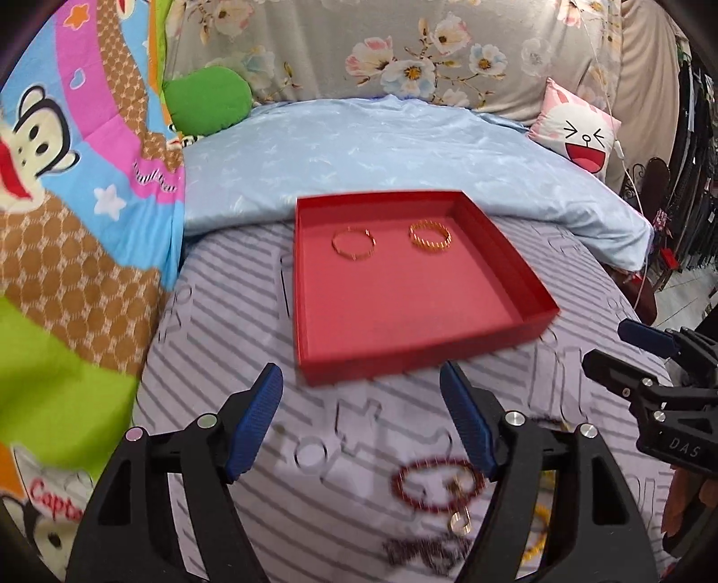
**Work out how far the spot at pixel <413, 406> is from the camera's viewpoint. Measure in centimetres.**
20.7 cm.

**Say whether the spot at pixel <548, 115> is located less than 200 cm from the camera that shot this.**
Yes.

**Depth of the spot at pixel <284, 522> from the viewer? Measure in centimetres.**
13.9 cm.

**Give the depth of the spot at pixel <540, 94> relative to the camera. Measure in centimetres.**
75.7 cm.

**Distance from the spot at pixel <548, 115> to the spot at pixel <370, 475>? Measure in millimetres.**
1242 mm.

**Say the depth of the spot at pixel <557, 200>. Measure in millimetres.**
425 mm.

